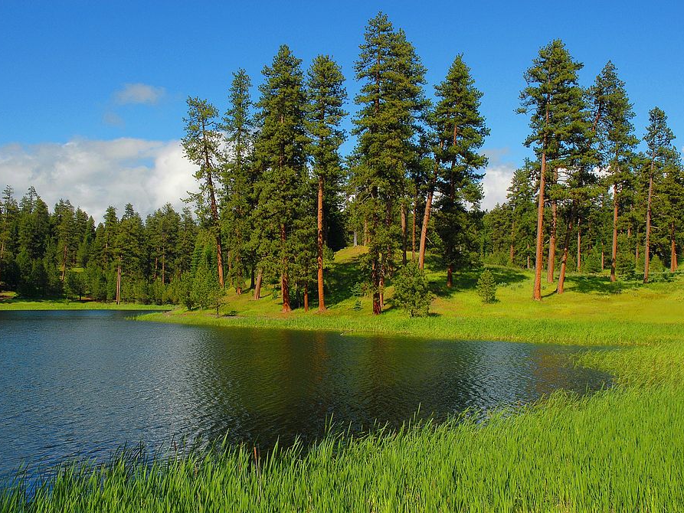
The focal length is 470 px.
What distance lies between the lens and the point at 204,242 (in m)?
58.3

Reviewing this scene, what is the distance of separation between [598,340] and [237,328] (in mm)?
30786

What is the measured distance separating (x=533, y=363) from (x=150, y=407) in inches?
763

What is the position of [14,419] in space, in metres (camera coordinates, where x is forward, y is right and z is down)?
(15.73, -10.89, 5.42)

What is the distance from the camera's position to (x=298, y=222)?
45.3m

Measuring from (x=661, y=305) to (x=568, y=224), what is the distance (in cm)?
1231

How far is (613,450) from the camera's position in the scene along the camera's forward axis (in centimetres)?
955

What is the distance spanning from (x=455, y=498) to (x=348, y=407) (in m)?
9.41

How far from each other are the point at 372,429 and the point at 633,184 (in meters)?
52.9

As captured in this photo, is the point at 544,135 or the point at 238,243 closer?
the point at 544,135

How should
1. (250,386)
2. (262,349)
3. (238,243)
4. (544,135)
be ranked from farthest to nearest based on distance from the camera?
(238,243), (544,135), (262,349), (250,386)

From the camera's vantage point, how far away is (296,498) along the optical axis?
812 centimetres

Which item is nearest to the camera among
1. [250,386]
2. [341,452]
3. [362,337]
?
[341,452]

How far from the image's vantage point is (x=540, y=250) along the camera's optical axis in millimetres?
46723

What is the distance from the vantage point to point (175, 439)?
45.8ft

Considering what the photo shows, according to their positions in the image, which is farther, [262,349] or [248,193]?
[248,193]

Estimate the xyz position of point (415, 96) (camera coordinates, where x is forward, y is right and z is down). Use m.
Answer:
(47.88, 7.56, -16.50)

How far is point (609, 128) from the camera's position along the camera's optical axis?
5163cm

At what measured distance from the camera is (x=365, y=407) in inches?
677

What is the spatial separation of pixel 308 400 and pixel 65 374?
1336cm

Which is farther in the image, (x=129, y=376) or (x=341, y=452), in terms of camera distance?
(x=129, y=376)

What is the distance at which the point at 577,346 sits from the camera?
1232 inches

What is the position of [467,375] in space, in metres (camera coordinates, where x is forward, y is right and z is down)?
(22.70, 6.13, 5.81)
